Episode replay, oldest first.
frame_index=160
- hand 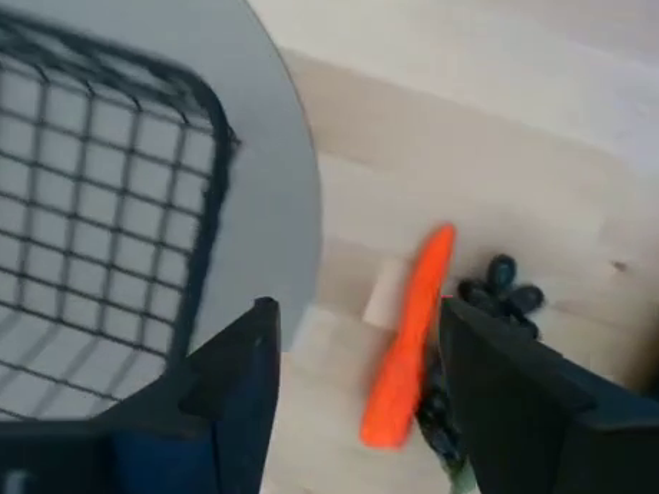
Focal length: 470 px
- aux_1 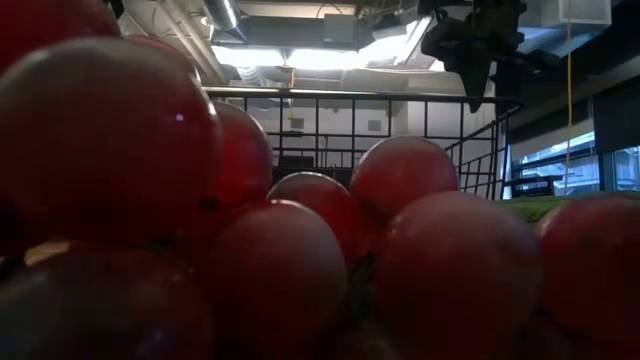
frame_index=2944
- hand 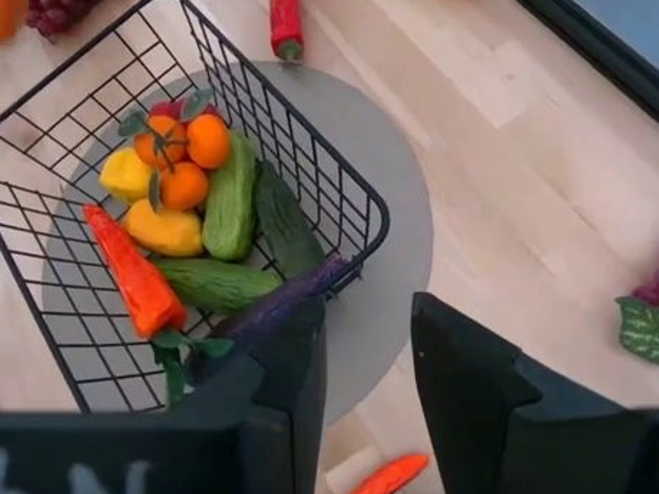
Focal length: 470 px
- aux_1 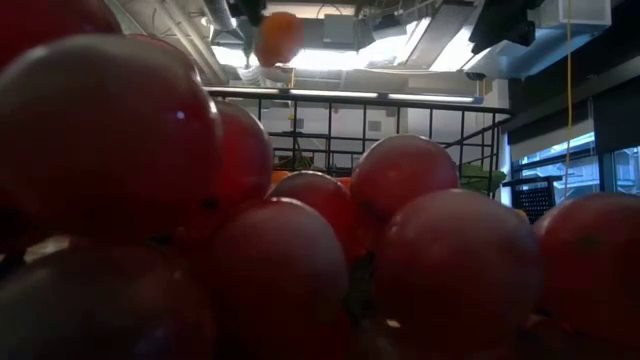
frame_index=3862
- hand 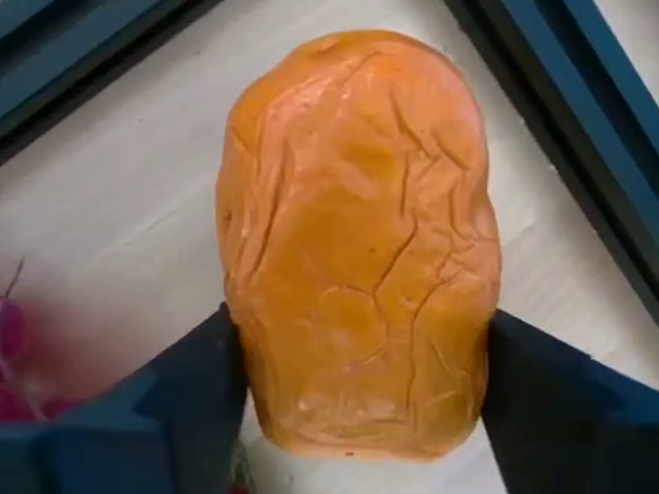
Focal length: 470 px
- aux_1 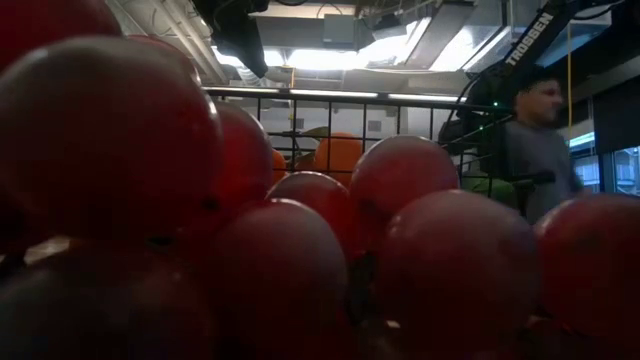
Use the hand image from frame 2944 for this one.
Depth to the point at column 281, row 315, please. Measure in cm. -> around 32.7 centimeters
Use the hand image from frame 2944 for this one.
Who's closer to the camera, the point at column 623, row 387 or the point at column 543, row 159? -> the point at column 623, row 387
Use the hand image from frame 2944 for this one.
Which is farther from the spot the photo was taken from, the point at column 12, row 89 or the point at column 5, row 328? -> the point at column 12, row 89
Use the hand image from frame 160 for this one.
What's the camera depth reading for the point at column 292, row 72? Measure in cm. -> around 25.6 centimeters
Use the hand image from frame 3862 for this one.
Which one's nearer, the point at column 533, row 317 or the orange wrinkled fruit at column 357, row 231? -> the orange wrinkled fruit at column 357, row 231
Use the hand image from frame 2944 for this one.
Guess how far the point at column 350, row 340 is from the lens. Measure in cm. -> around 38.1 centimeters
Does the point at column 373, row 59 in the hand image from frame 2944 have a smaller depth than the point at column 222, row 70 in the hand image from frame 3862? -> no
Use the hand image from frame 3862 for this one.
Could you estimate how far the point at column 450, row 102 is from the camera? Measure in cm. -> around 7.8 centimeters
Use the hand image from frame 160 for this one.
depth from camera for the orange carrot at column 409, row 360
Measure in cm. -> around 27.4 centimeters
